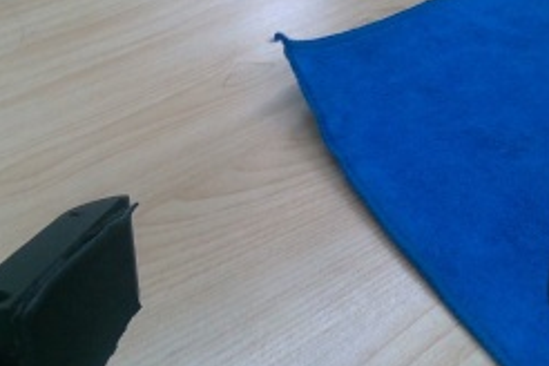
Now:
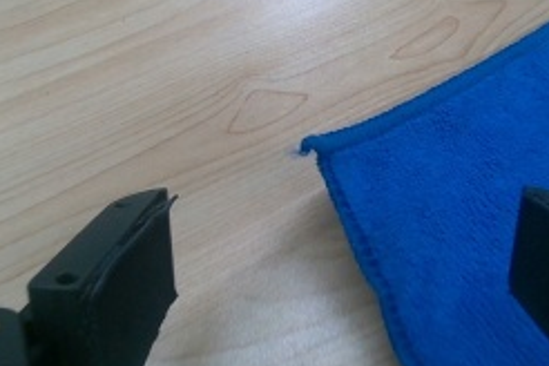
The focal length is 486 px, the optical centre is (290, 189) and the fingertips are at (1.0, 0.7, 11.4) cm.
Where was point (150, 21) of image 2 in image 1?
[171, 23]
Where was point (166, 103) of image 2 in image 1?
[183, 70]
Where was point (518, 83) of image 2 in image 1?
[410, 31]
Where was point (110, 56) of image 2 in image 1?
[146, 44]
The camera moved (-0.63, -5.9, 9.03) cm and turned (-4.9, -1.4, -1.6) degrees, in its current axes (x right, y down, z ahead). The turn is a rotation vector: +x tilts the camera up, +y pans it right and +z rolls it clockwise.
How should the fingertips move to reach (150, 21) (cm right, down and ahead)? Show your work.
In image 1: (171, 23)
Lens distortion: small
Corrected for the turn = (171, 23) rotated by (4.9, 1.4, 1.6) degrees = (185, -27)
Shift in y = -27 − 21 = -48 px
Pixels from centre = -27 − 189 = -216 px
Depth = (focal length × move down − pixels from centre × move ahead) ÷ shift = (486 × (-5.9) − (-216) × 9.03) ÷ (-48) = (-2867.4 − (-1950.48)) ÷ (-48) = -916.92 ÷ (-48) = 19.1 cm
Right of the camera = (x − centre x) × depth ÷ focal length = (150 − 290) × 19.1 ÷ 486 = -5.5 cm
Down from the camera = (y − centre y) × depth ÷ focal length = (21 − 189) × 19.1 ÷ 486 = -6.6 cm
From the fingertips = (right, down, depth) − fingertips = (-5.5, -6.6, 19.1) − (1.0, 0.7, 11.4) = (-6.5, -7.3, 7.7) cm
Would closing now pinch that exact spot? no
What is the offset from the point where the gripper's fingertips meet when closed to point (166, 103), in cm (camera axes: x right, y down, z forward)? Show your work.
In image 1: (183, 70)
Lens distortion: small
Corrected for the turn = (183, 70) rotated by (4.9, 1.4, 1.6) degrees = (197, 23)
Shift in y = 23 − 103 = -80 px
Pixels from centre = 23 − 189 = -166 px
Depth = (focal length × move down − pixels from centre × move ahead) ÷ shift = (486 × (-5.9) − (-166) × 9.03) ÷ (-80) = (-2867.4 − (-1498.98)) ÷ (-80) = -1368.42 ÷ (-80) = 17.1 cm
Right of the camera = (x − centre x) × depth ÷ focal length = (166 − 290) × 17.1 ÷ 486 = -4.4 cm
Down from the camera = (y − centre y) × depth ÷ focal length = (103 − 189) × 17.1 ÷ 486 = -3.0 cm
From the fingertips = (right, down, depth) − fingertips = (-4.4, -3.0, 17.1) − (1.0, 0.7, 11.4) = (-5.4, -3.7, 5.7) cm
Would closing now pinch that exact spot? no
